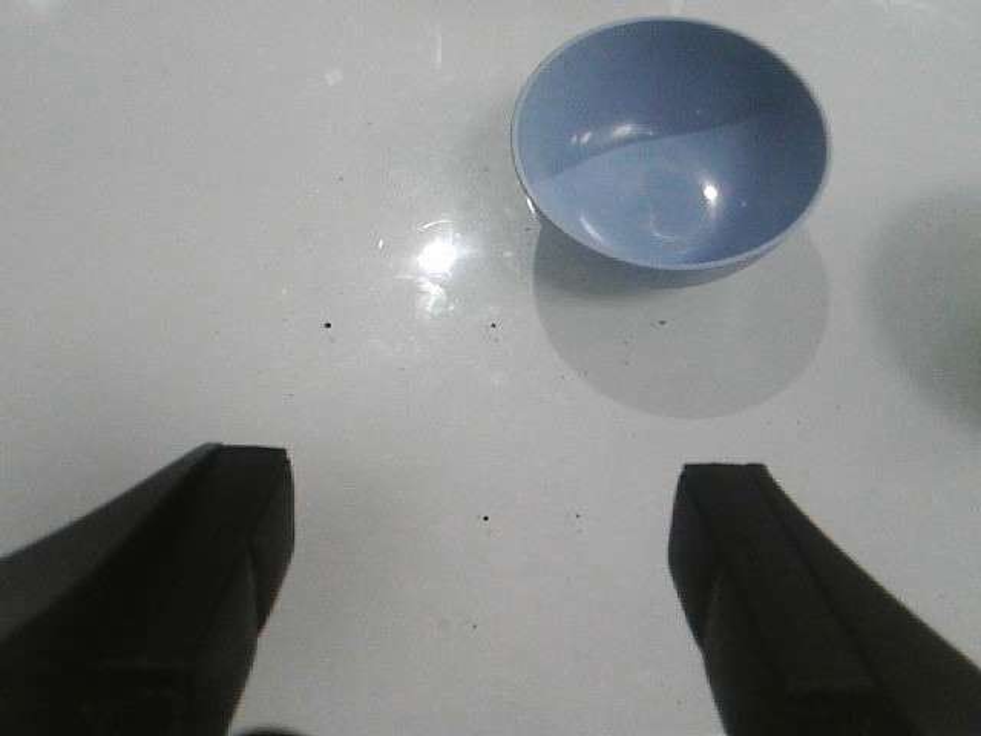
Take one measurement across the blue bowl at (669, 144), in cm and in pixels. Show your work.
Physical span: about 13.4 cm
Opposite edges: (530, 78), (808, 211)
Apparent span = sqrt((808 - 530)^2 + (211 - 78)^2) = 308 px
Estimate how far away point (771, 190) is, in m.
0.337
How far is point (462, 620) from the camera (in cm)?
30.1
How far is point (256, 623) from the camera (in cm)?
9.5
